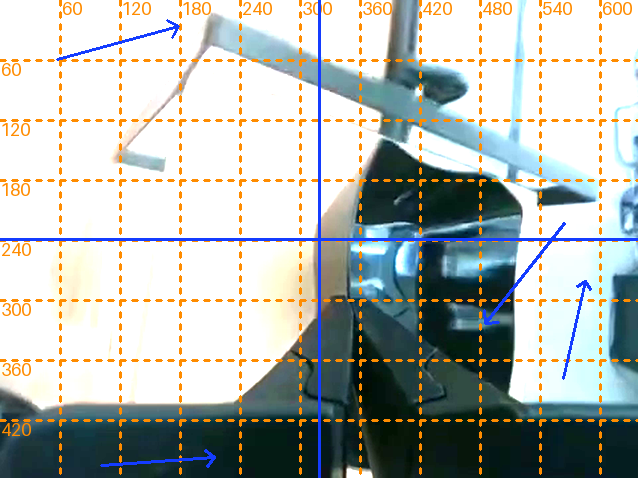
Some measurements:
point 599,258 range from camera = 215.6 centimeters
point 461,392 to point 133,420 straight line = 4.5 centimeters
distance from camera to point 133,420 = 3.5 centimeters
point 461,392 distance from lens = 6.2 centimeters
